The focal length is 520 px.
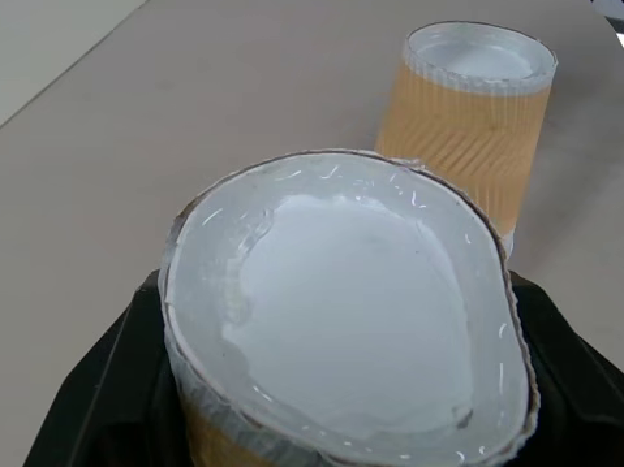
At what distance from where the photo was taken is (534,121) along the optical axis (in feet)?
0.60

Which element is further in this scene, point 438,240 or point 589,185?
point 589,185

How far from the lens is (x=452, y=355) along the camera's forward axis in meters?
0.07

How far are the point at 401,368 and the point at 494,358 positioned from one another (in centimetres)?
1.2

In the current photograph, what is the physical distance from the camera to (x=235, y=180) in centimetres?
7.9

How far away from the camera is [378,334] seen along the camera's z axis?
0.07m

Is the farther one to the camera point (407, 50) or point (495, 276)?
point (407, 50)

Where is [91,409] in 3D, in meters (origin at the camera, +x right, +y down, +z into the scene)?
(-0.025, 0.020, 0.057)

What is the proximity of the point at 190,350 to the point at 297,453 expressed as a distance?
17 mm

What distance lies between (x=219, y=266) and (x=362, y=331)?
0.02 m

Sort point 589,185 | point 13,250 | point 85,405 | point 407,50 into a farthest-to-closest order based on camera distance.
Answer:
point 589,185 > point 13,250 > point 407,50 > point 85,405

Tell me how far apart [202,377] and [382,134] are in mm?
163

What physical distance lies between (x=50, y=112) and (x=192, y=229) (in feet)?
0.93

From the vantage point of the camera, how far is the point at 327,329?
0.217 ft

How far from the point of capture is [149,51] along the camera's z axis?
374mm

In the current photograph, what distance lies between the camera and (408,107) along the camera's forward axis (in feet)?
0.61

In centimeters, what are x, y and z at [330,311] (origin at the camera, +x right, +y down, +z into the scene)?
(0.2, 1.0, 6.8)

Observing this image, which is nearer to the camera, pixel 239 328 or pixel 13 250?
pixel 239 328

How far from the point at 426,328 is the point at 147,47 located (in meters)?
0.37

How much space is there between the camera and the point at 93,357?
65mm

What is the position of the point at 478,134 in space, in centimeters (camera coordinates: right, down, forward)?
(5.7, -3.4, 17.8)

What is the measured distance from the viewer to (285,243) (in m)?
0.07

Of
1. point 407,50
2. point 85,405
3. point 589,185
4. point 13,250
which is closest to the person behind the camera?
point 85,405
